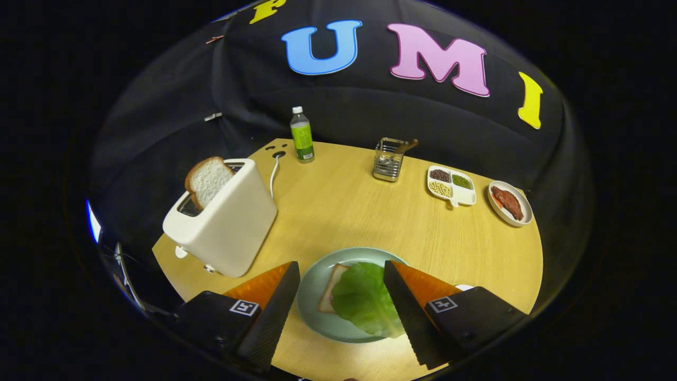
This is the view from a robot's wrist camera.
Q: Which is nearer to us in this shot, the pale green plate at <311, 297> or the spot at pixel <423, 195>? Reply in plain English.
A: It looks like the pale green plate at <311, 297> is nearer.
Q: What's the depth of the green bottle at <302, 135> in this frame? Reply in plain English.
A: The depth is 49.1 cm.
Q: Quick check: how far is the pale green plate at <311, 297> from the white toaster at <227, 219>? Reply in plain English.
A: Looks like 19.0 cm.
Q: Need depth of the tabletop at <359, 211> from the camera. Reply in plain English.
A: Maybe 40.2 cm.
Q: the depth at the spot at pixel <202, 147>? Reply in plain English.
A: Estimated at 62.3 cm.
